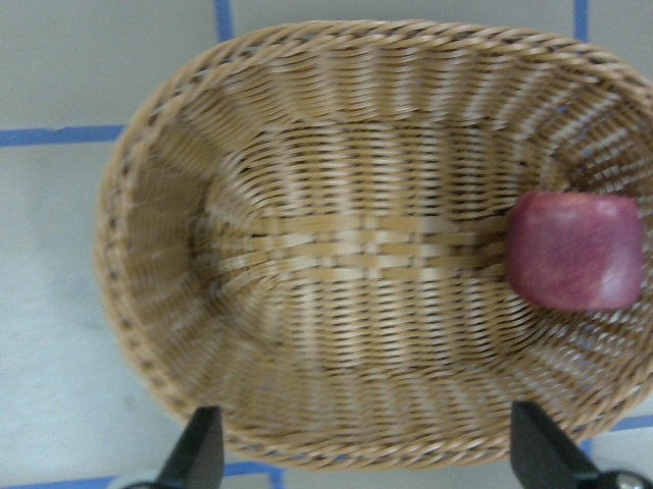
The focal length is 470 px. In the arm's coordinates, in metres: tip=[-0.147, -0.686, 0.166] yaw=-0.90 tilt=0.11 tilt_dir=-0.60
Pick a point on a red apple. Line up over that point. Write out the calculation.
Red apple: pixel (574, 255)
Spot straight below the gripper: (323, 314)
Error right in the image ~ 0.135 m
Error up in the image ~ 0.041 m
Image right, in the arm's axes = (cos(yaw), sin(yaw)) = (cos(-0.90), sin(-0.90)) = (0.622, -0.783)
Image up, in the arm's axes = (-sin(yaw), cos(yaw)) = (0.783, 0.622)
Move = error right * image right + error up * image up = 0.135 * (0.622, -0.783) + 0.041 * (0.783, 0.622) = (0.116, -0.080) m
New position = tip + move = (-0.147, -0.686) + (0.116, -0.080) = (-0.031, -0.766) m
Length of the move = sqrt(0.116**2 + (-0.080)**2) = 0.141 m
Lined up before the move (within 0.02 m)? 0.141 >= 0.02, so no
